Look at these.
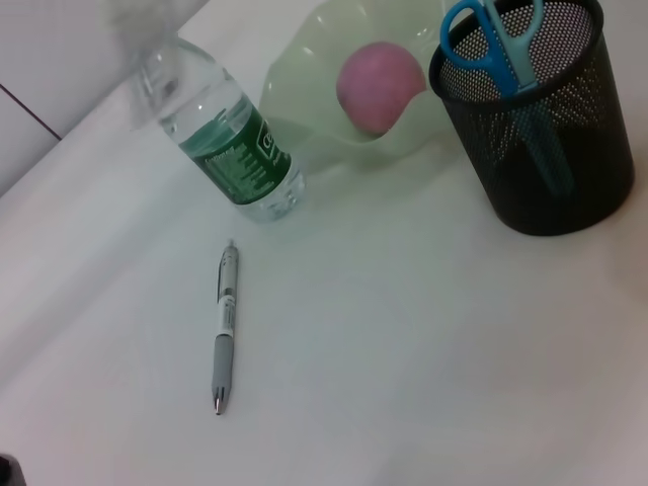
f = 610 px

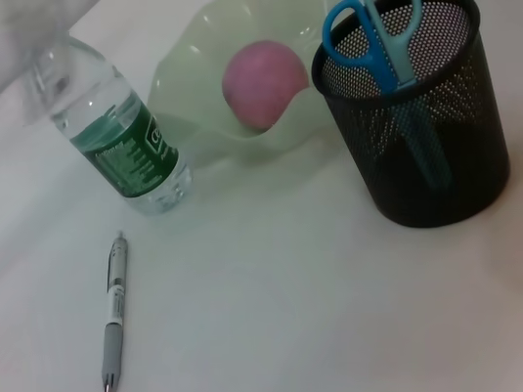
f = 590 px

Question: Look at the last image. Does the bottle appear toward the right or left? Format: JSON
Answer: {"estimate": "left"}

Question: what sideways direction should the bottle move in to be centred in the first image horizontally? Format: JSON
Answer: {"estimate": "right"}

